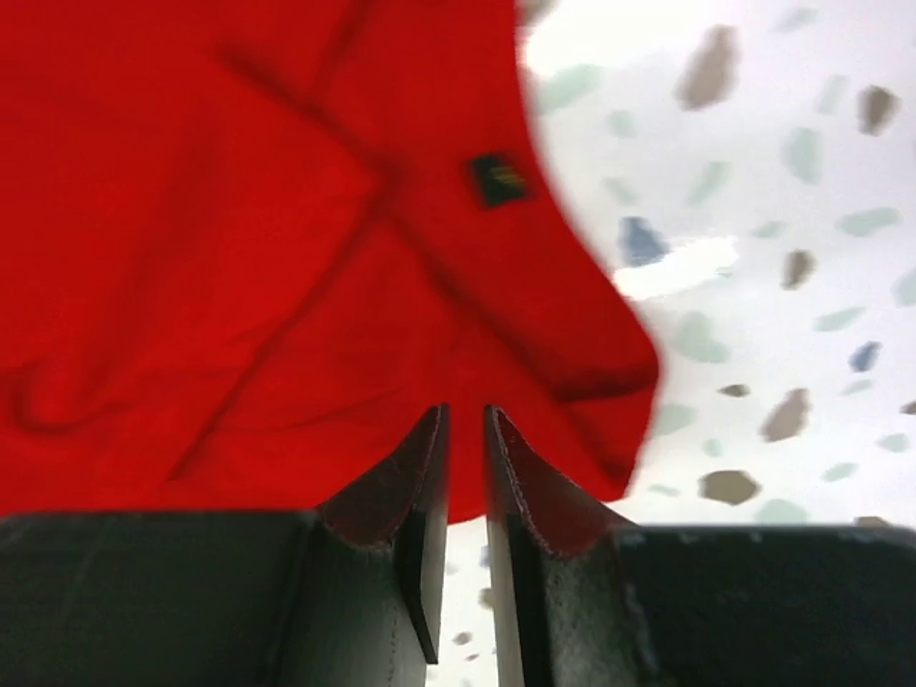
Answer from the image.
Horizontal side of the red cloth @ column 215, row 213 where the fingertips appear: right
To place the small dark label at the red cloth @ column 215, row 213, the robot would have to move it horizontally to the left in the image.
